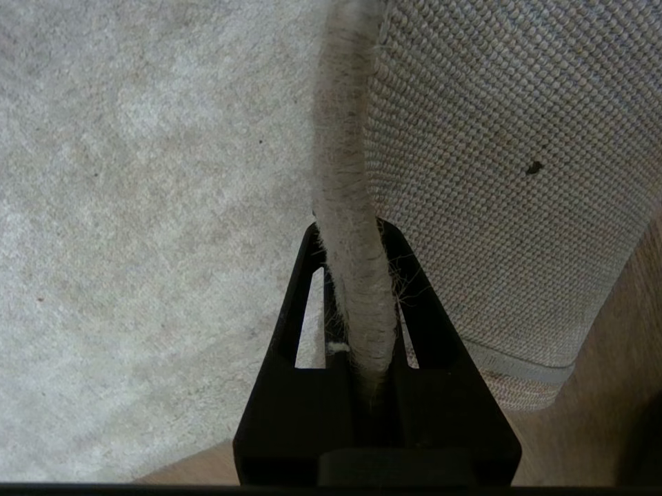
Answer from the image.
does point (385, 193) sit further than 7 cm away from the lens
yep

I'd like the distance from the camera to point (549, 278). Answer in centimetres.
roughly 17.7 cm

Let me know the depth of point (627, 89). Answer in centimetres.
roughly 13.9 cm

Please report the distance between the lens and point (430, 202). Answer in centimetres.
roughly 15.2 cm

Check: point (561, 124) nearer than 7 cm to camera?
nope

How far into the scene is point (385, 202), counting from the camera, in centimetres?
roughly 14.7 cm

